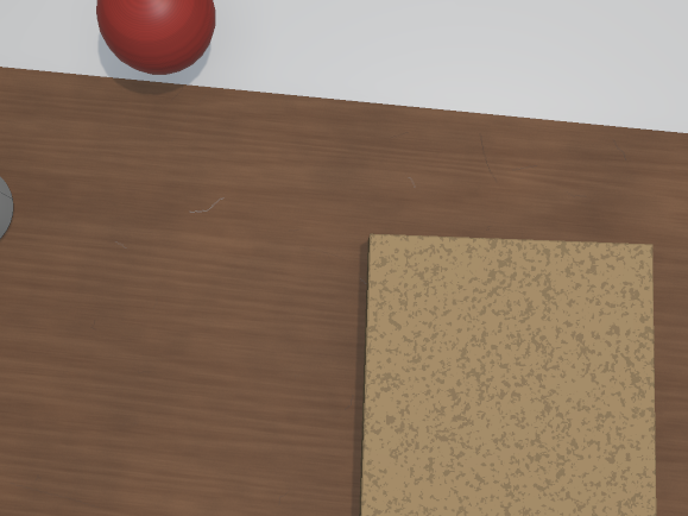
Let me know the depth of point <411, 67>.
48.5 cm
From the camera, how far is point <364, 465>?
42.6 cm
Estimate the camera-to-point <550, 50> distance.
48.9 cm
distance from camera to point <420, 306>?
43.9 cm
